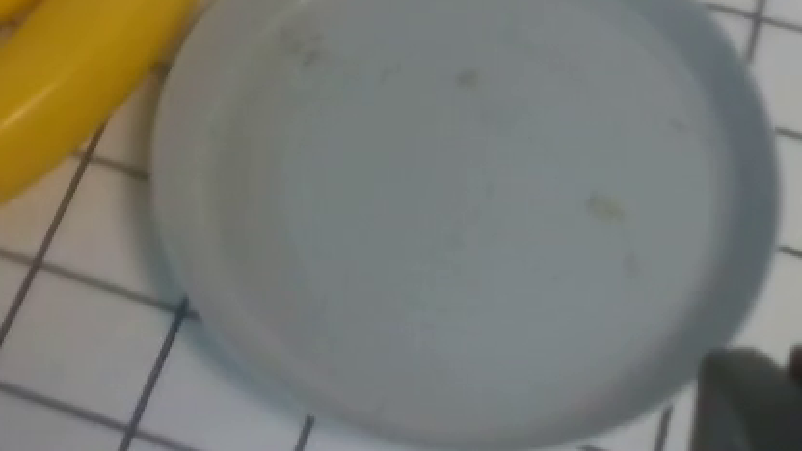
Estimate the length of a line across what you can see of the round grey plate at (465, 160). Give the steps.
Actual size ≈ 17.9 cm
Opposite edges: (155, 179), (775, 179)
Size in the image = 775 - 155 = 620 px
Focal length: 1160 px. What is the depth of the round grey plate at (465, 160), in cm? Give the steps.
Depth = focal length · actual size / size in the image = 1160 · 17.9 / 620 = 33.5 cm
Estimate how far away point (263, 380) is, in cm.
31.8
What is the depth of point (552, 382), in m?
0.324
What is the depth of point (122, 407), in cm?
32.8
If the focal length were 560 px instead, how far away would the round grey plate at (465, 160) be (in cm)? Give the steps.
Depth = focal length · actual size / size in the image = 560 · 17.9 / 620 = 16.2 cm
